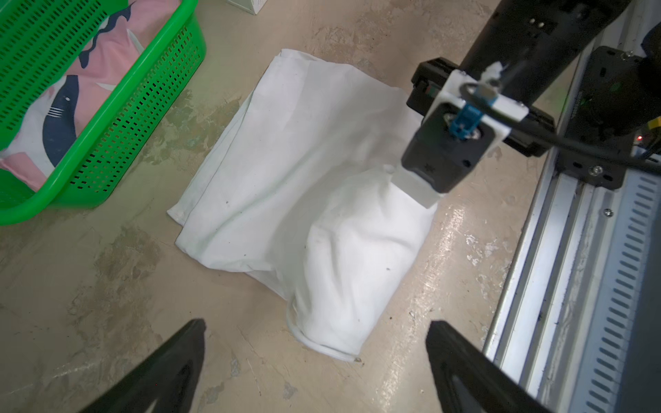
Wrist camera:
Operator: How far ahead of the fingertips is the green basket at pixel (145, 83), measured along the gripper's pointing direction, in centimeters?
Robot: 26.1 cm
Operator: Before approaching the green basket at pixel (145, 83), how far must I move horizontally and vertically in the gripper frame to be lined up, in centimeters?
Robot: left 22.3 cm and up 8.0 cm
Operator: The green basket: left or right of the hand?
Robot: left
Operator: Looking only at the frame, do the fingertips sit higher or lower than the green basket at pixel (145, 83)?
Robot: lower
